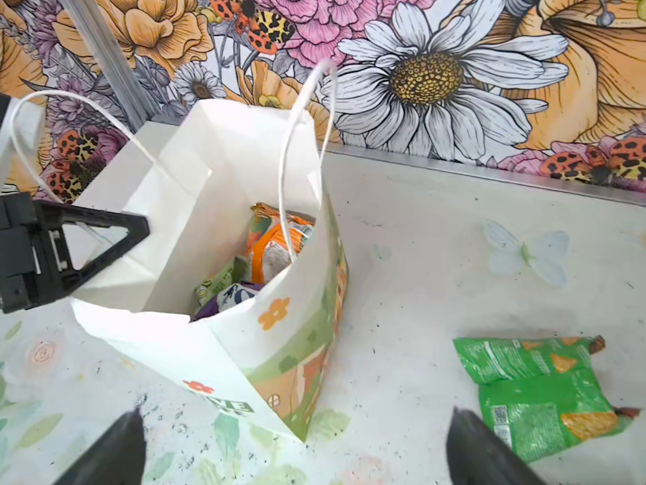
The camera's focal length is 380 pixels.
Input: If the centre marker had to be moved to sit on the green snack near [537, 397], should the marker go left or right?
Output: right
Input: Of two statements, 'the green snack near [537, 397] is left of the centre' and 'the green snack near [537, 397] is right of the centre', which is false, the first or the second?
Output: the first
